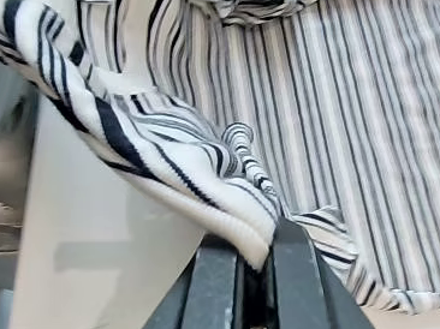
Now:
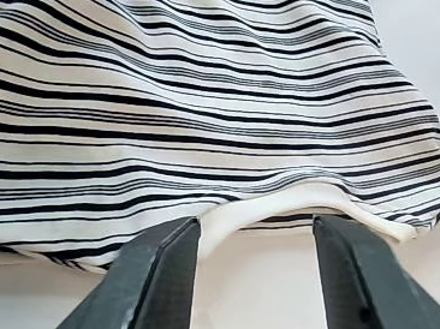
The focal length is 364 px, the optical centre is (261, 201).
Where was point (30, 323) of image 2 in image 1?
hidden
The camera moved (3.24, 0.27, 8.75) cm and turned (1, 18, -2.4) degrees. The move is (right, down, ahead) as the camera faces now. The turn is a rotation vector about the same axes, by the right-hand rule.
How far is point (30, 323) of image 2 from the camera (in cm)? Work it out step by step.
In image 1: hidden, so can't triangulate
Depth by eye ≈ 13.9 cm
